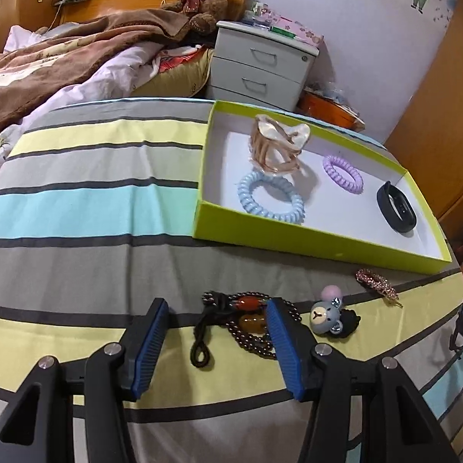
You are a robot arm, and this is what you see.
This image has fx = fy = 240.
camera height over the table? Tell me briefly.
The camera is 12.8 cm above the table.
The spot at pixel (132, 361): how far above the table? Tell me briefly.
The spot at pixel (132, 361) is 4.1 cm above the table.
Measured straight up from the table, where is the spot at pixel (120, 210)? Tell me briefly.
Measured up from the table, the spot at pixel (120, 210) is at 0.0 cm.
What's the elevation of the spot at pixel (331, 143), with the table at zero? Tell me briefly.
Relative to the table, the height of the spot at pixel (331, 143) is 1.9 cm.
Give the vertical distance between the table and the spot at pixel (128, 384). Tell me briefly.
Measured up from the table, the spot at pixel (128, 384) is at 4.5 cm.
